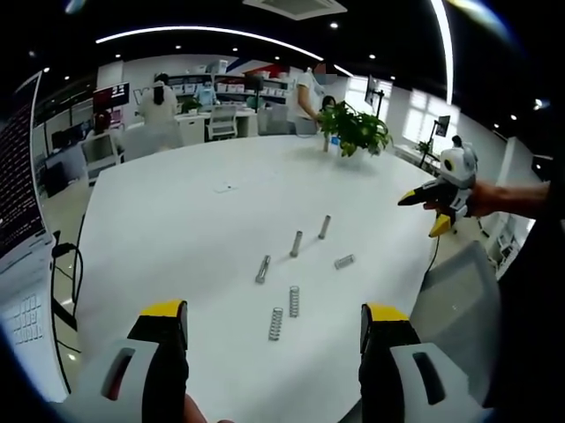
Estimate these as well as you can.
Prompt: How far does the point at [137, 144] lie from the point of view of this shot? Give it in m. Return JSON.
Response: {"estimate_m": 0.823}

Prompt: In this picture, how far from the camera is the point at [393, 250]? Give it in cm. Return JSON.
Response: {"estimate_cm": 40.3}

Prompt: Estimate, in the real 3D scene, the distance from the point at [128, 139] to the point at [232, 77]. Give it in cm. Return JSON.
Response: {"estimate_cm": 541.5}

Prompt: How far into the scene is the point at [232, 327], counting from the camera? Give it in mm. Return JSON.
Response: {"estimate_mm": 230}

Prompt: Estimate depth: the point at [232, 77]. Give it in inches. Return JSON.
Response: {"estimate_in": 174.7}

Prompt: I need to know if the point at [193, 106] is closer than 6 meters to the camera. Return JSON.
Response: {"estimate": true}

